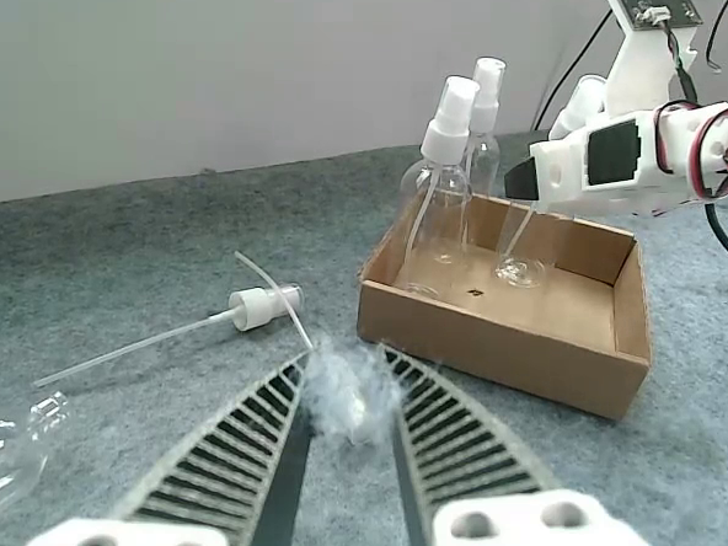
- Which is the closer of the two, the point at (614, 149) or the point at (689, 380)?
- The point at (614, 149)
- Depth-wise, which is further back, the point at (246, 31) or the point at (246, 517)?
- The point at (246, 31)
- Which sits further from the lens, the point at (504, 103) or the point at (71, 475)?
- The point at (504, 103)
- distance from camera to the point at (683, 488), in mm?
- Approximately 265 millimeters
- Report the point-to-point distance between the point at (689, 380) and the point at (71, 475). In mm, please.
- Approximately 334 millimeters
